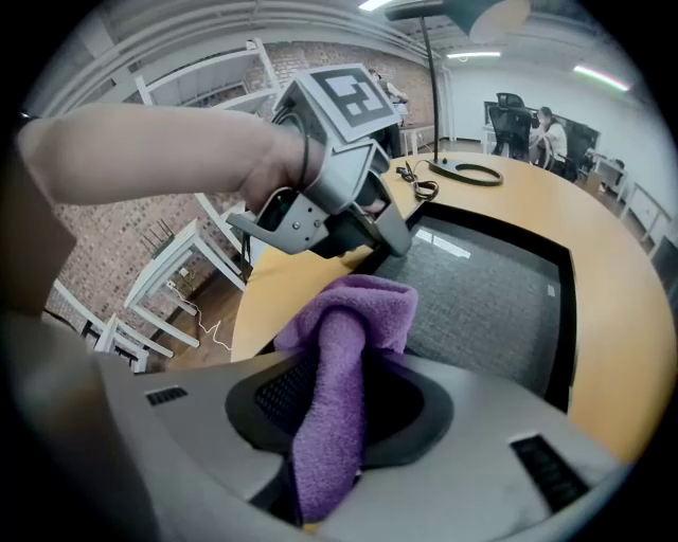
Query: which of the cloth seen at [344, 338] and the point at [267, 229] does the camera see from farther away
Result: The point at [267, 229], I'd say.
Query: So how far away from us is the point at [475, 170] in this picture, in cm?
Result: About 31.1 cm.
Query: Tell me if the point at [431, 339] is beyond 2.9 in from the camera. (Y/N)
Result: Y
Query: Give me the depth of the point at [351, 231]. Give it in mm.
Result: It's about 159 mm away.
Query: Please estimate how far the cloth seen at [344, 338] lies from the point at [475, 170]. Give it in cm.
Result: Around 51.8 cm, point to point.
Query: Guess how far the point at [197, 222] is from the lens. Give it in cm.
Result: Looks like 107.2 cm.
